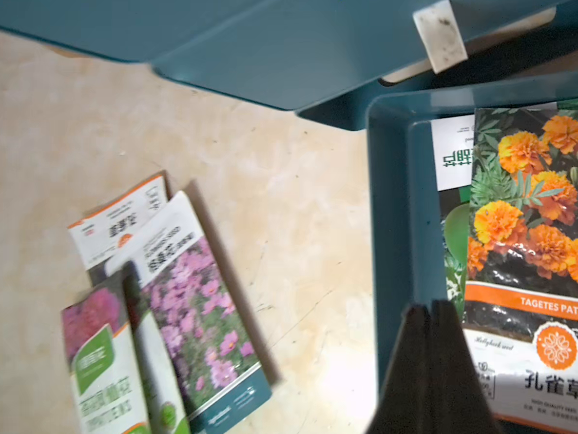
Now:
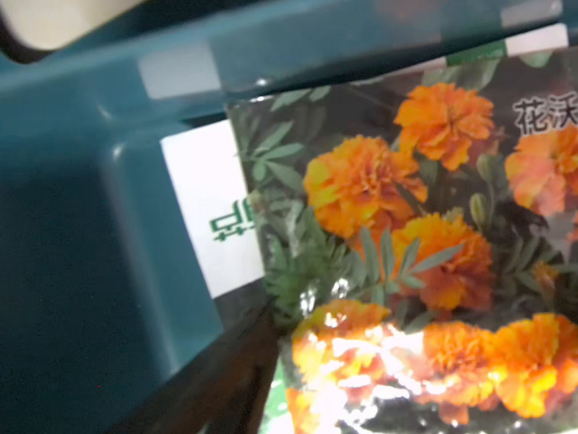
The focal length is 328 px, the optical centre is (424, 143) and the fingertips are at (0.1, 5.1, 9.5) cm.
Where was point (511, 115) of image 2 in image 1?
out of view
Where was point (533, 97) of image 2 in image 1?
out of view
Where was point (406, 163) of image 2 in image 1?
[544, 146]
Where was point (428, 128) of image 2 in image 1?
[556, 134]
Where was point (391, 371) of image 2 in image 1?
[517, 243]
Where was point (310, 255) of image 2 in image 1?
[493, 177]
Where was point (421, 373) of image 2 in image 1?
[532, 248]
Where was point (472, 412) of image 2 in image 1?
[553, 275]
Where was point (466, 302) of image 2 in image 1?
[560, 218]
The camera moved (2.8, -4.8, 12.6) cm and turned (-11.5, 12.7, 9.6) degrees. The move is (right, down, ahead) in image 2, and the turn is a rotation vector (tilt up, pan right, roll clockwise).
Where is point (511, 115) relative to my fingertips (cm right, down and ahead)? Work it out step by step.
Same point in image 1: out of view, so can't triangulate
Depth ~ 9.1 cm
Right of the camera = (x - centre x) * depth / focal length = (511 - 424) * 9.1 / 328 = 2.4 cm
Down from the camera = (y - centre y) * depth / focal length = (115 - 143) * 9.1 / 328 = -0.8 cm
From the fingertips = (right, down, depth) - fingertips = (2.4, -0.8, 9.1) - (0.1, 5.1, 9.5) = (2.3, -5.9, -0.4) cm
Is that point where the fingertips would close? no
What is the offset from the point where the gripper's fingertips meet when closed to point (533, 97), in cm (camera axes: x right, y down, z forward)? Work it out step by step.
Same point in image 1: out of view, so can't triangulate
Depth ~ 9.1 cm
Right of the camera = (x - centre x) * depth / focal length = (533 - 424) * 9.1 / 328 = 3.0 cm
Down from the camera = (y - centre y) * depth / focal length = (97 - 143) * 9.1 / 328 = -1.3 cm
From the fingertips = (right, down, depth) - fingertips = (3.0, -1.3, 9.1) - (0.1, 5.1, 9.5) = (2.9, -6.4, -0.4) cm
Is that point where the fingertips would close? no
